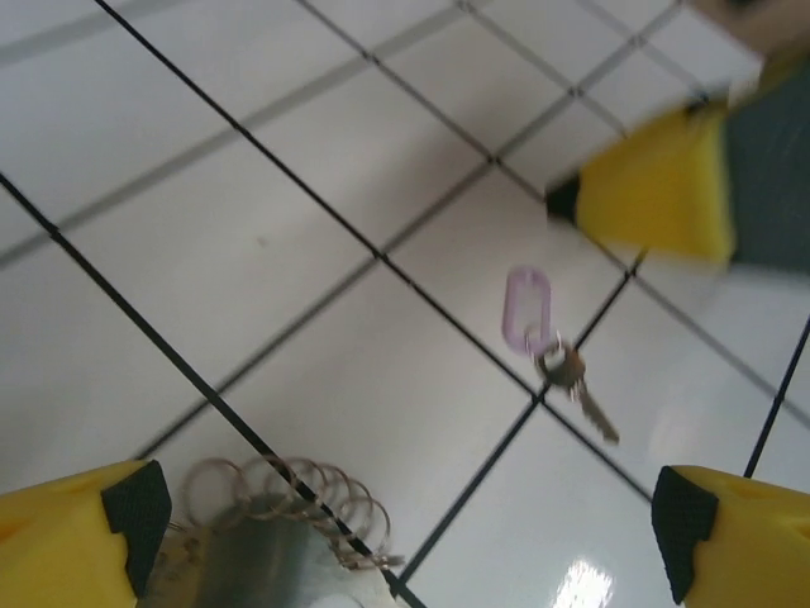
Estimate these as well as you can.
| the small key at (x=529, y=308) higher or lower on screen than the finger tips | Higher. |
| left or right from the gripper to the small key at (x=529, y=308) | Right. |
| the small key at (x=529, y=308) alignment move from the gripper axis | 6.1 centimeters to the right; 3.9 centimeters down. |
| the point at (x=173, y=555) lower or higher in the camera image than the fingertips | Lower. |
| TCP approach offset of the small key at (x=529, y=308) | 15.5 centimeters. |
